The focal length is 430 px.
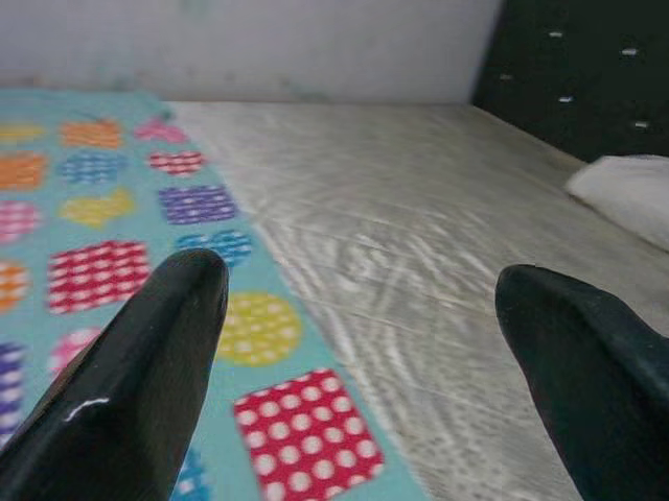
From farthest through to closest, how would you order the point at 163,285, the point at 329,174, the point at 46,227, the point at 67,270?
the point at 329,174
the point at 46,227
the point at 67,270
the point at 163,285

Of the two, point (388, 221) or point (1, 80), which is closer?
point (388, 221)

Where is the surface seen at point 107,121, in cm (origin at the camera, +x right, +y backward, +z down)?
(-55.9, -101.9, -30.7)

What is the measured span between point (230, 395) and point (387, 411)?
0.626ft

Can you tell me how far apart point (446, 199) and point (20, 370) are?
0.866m

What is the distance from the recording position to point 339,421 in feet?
1.619

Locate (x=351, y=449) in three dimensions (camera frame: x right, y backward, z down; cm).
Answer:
(1.4, -46.8, 22.2)

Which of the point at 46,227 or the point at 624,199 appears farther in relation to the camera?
the point at 624,199

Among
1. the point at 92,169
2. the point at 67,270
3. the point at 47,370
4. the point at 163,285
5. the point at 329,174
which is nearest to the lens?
the point at 163,285

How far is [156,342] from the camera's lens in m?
0.065

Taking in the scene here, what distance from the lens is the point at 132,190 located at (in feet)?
2.674

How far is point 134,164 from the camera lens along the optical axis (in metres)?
0.895

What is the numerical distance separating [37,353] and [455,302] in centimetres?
59.4

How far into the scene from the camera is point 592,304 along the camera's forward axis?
7.3 centimetres

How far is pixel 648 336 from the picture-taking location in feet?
0.213

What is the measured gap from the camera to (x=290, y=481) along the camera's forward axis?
1.408ft

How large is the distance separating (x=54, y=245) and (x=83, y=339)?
0.689 ft

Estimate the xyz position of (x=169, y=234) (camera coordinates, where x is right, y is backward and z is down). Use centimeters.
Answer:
(-29.1, -72.9, -2.5)

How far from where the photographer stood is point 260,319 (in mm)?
601

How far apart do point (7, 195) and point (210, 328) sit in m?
0.848

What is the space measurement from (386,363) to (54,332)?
428mm

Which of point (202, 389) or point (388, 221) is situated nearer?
point (202, 389)

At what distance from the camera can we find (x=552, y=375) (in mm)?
78
